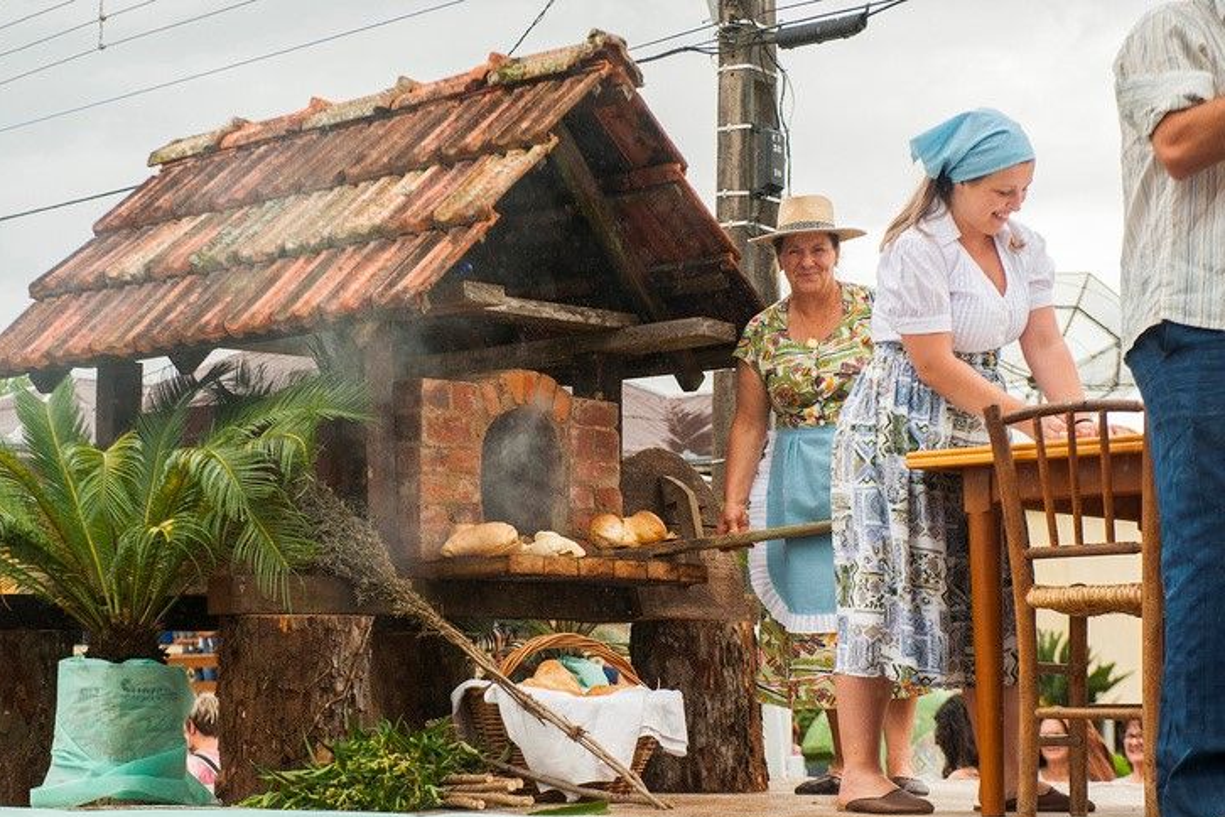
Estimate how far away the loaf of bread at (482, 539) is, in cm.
1110.0
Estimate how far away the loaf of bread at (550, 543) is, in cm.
1136.6
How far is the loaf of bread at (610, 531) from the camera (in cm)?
1210.7
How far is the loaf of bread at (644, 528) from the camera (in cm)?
1233.5
